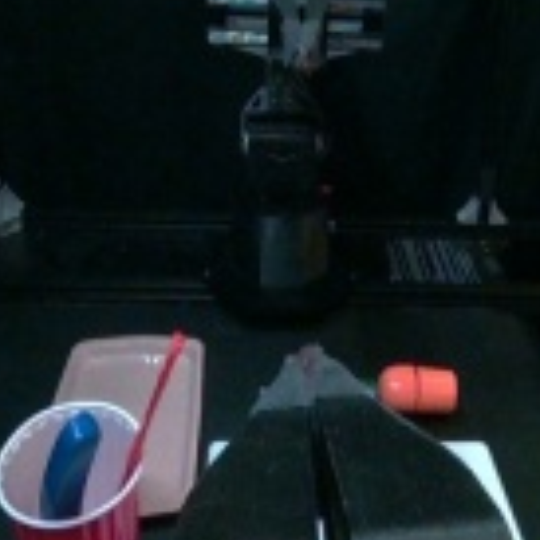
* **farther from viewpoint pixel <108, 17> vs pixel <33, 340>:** pixel <108, 17>
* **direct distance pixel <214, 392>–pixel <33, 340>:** 21.8 cm
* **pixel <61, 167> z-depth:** 96.3 cm
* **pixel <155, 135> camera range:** 94.1 cm
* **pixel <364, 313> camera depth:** 69.4 cm
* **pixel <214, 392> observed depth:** 60.8 cm
